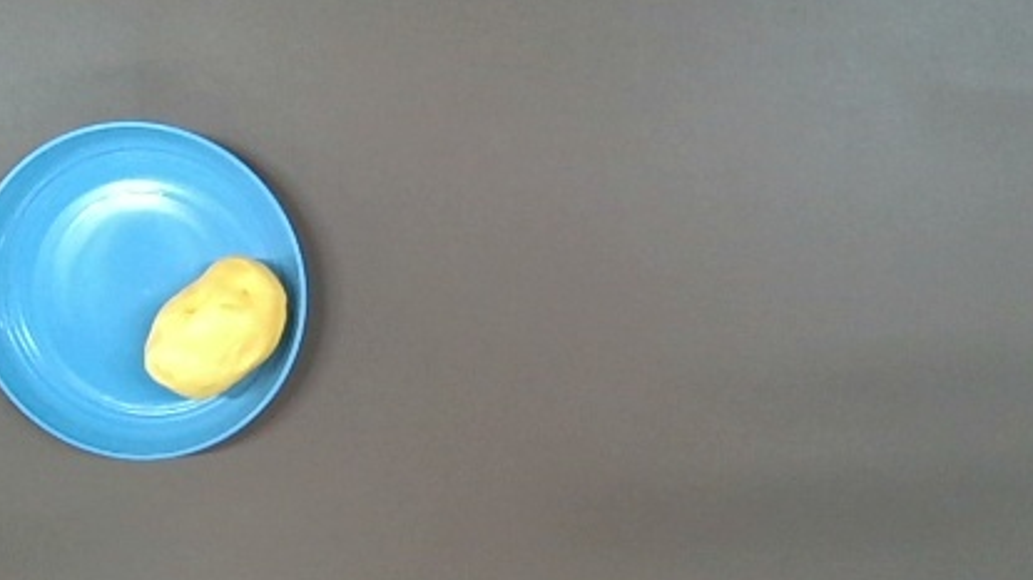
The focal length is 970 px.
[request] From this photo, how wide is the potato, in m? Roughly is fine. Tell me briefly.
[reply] It's about 0.06 m across.
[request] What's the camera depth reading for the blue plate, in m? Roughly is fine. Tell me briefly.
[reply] Its depth is about 0.58 m.
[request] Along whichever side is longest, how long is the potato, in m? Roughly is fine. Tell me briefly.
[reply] I'd guess 0.09 m.
